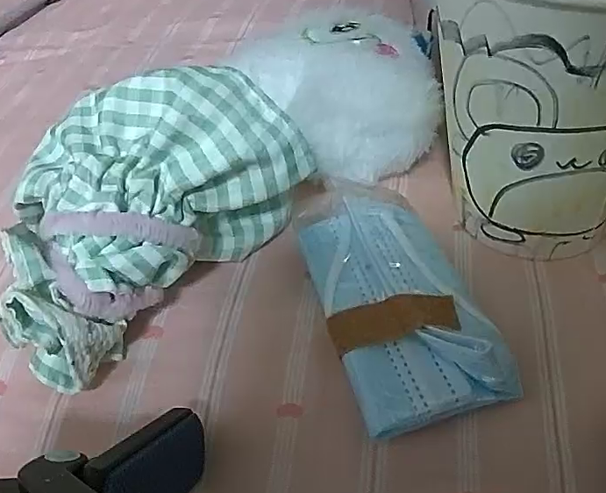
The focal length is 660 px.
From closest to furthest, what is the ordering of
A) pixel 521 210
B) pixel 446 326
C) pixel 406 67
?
pixel 446 326 < pixel 521 210 < pixel 406 67

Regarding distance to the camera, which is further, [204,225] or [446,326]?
[204,225]

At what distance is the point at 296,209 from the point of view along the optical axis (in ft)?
0.697

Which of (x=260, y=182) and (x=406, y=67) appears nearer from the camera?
(x=260, y=182)

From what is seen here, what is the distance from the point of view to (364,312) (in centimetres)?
16.2

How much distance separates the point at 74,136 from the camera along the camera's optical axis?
0.561 feet

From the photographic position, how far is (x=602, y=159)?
0.521 feet

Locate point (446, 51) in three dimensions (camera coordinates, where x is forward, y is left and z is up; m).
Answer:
(0.164, -0.036, 0.051)

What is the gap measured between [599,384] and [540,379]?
1.5cm

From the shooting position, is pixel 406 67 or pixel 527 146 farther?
pixel 406 67

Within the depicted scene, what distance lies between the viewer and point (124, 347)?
0.586 feet

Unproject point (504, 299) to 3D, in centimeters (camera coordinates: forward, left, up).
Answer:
(17.6, -5.6, -1.5)

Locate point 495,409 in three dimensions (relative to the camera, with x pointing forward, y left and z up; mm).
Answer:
(150, -46, -39)

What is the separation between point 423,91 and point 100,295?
0.379 ft

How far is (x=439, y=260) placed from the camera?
0.175 m

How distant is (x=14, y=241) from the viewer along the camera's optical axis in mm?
155

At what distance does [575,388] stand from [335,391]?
60 millimetres

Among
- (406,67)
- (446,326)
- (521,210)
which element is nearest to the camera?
(446,326)

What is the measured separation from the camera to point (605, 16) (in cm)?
12.6

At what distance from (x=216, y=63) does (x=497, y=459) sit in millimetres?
227

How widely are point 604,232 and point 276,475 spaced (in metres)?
0.123

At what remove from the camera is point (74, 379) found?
0.157 metres

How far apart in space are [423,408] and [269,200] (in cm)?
7.7
